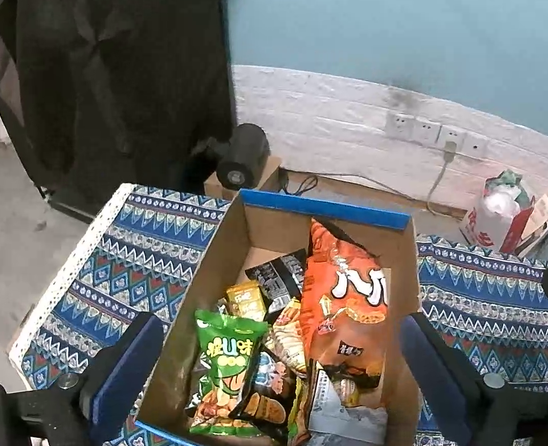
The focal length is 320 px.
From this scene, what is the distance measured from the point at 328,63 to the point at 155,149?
542 mm

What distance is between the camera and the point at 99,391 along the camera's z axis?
64 millimetres

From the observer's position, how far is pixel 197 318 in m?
0.317

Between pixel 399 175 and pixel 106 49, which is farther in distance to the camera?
pixel 399 175

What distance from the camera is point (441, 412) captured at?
71 millimetres

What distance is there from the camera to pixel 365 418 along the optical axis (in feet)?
0.701

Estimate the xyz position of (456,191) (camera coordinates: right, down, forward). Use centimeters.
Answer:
(63.3, -11.3, 95.3)

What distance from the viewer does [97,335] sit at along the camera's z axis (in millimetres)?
375

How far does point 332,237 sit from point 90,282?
14.89 inches

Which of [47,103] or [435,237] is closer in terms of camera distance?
[435,237]

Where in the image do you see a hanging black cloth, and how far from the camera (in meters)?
(103, 36), 0.446 meters

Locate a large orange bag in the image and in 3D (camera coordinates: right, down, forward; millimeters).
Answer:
[346,307], at (66, 77, 274)

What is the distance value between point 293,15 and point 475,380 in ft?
3.036

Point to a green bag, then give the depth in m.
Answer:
(226, 373), 0.268 m

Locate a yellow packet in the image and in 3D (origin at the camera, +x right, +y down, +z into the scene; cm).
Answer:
[245, 300], at (-3.6, 9.7, 38.4)

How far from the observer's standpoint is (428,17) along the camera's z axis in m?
0.618

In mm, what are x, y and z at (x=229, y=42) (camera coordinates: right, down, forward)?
(-141, -564, 859)

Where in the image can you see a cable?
[441, 177]

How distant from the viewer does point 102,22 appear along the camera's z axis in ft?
1.409

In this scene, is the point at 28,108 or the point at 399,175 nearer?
the point at 28,108

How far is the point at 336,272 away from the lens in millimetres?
288

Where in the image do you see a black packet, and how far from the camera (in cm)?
(277, 279), 38.3 cm
